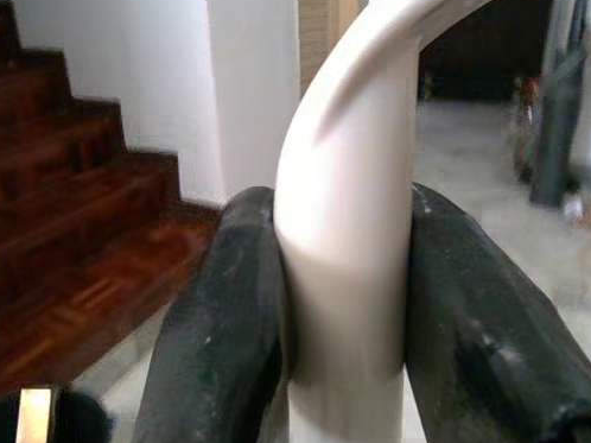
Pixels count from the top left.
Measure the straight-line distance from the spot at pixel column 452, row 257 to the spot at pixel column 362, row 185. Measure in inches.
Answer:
0.6 inches
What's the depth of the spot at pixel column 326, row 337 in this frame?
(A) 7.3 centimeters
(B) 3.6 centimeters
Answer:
A
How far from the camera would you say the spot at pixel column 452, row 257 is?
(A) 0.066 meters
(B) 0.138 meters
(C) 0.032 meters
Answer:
A
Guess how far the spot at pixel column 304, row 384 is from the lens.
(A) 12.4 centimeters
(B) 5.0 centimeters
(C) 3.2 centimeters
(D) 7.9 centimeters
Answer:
D
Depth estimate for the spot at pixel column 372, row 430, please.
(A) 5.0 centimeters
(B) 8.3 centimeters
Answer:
B
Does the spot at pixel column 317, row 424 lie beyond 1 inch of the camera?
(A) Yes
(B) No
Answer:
A
